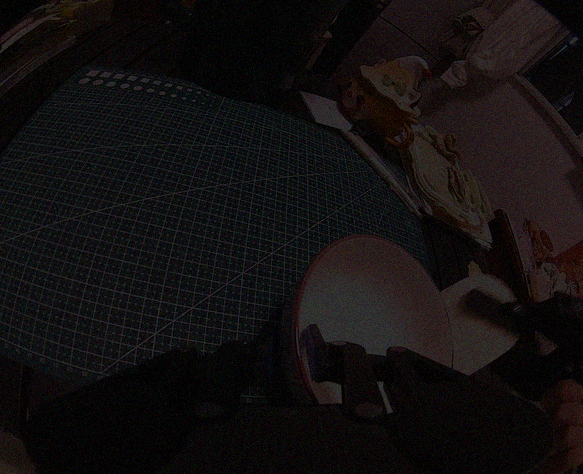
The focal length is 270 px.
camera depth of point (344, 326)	17 centimetres
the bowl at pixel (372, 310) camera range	18 centimetres
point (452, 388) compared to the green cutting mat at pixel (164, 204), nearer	point (452, 388)
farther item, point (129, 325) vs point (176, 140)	point (176, 140)
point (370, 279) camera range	17 centimetres
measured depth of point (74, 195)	14 centimetres
